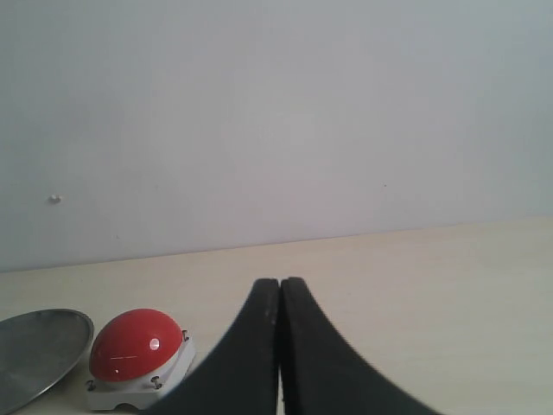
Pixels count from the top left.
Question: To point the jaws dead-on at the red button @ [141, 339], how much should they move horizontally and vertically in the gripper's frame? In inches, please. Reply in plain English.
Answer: The in-plane displacement from the gripper axis to the red button @ [141, 339] amounts to 5.0 inches left and 8.0 inches down.

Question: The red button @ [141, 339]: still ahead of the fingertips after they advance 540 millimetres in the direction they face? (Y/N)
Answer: N

